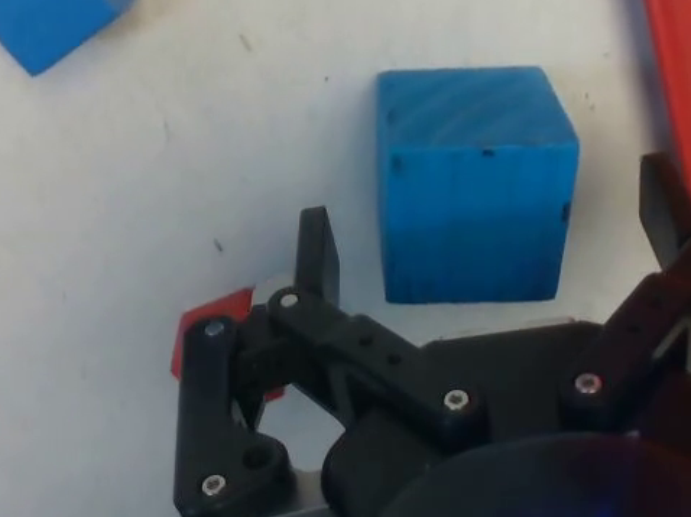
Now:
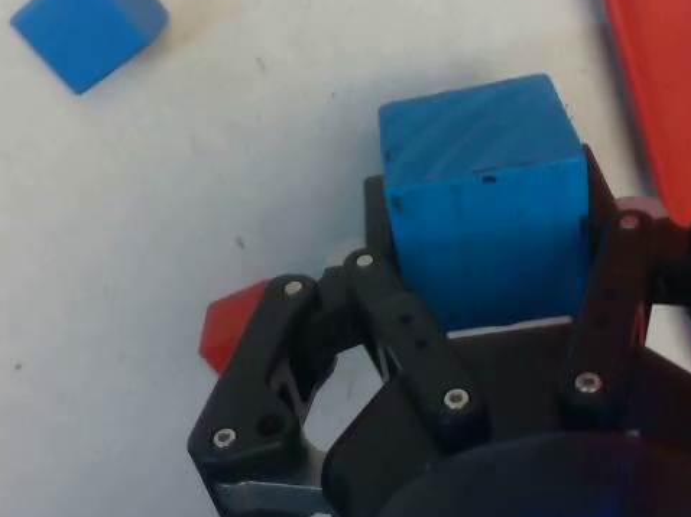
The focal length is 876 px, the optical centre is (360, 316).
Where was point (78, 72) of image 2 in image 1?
[34, 50]
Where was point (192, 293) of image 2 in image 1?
[164, 302]
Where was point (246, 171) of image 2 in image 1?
[227, 165]
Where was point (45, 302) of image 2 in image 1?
out of view
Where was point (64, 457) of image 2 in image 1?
[18, 481]
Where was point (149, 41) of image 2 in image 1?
[117, 14]
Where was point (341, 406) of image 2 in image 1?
[328, 424]
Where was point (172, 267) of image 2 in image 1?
[141, 273]
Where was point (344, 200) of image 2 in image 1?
[337, 198]
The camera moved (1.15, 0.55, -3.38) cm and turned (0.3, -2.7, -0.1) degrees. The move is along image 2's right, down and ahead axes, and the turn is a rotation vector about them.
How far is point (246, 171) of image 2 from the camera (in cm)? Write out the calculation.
Match in image 1: (227, 165)
Lens distortion: small
Corrected for the turn = (227, 165) rotated by (-0.3, 2.7, 0.1) degrees = (269, 170)
Disparity in x = 269 - 246 = 23 px
Pixels from centre = 269 - 360 = -91 px
Depth = (focal length * move right - pixels from centre * move ahead) / disparity = (876 * 1.15 - (-91) * (-3.38)) / 23 = (1007.4 - 307.58) / 23 = 699.82 / 23 = 30.4 cm
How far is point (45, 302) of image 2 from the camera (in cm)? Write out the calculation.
Match in image 1: out of view, so can't triangulate
Estimated depth: about 34.8 cm
